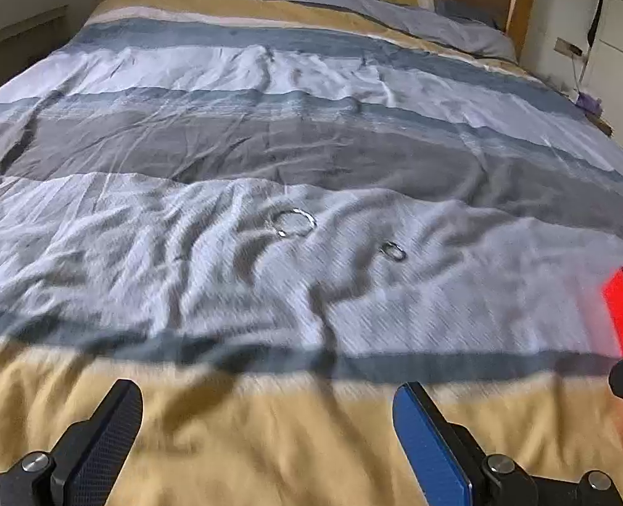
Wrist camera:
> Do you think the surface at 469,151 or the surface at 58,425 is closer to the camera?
surface at 58,425
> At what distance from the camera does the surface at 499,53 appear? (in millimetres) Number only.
1255
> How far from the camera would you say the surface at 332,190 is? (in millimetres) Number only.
359
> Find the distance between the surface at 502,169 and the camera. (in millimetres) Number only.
470
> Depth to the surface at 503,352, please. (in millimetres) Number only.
246
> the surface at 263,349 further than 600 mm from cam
no
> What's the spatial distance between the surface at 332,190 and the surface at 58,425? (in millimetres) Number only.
297
